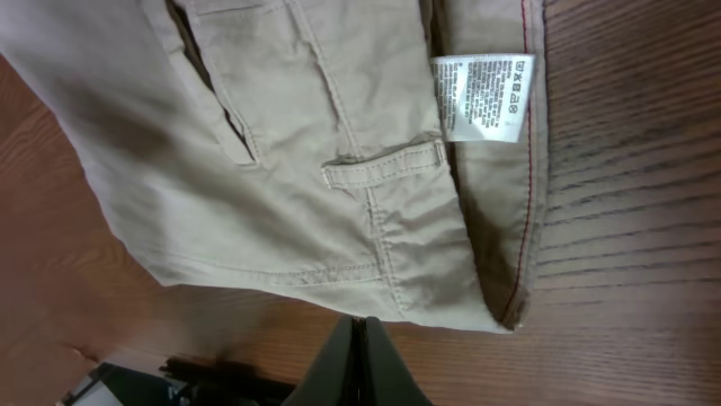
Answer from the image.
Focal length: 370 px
Input: The fabric near (243, 107) doesn't move. Which way, right or left, does the white label need to travel in the image to reach it?
Output: left
Input: Which way in the image should the gripper move, vertically, to back off from the fabric near (243, 107)? Reply with up or down.
Output: down
